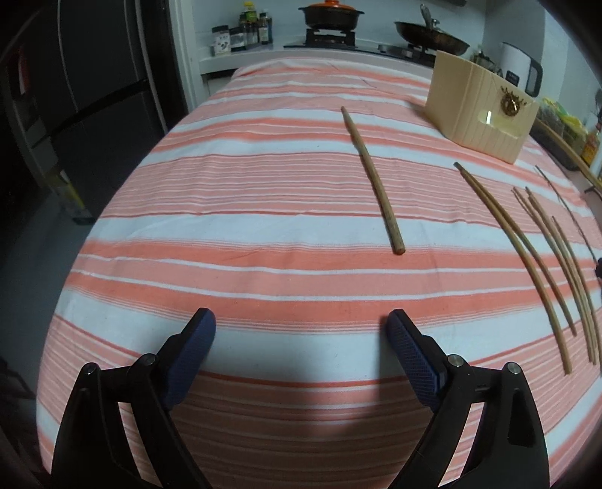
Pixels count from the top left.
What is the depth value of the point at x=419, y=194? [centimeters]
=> 17 centimeters
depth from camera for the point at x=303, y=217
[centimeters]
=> 16 centimeters
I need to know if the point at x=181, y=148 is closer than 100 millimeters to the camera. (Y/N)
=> N
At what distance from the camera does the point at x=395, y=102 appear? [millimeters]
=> 317 millimeters
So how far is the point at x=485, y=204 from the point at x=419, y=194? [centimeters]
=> 8 centimeters
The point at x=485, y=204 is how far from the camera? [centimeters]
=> 17 centimeters
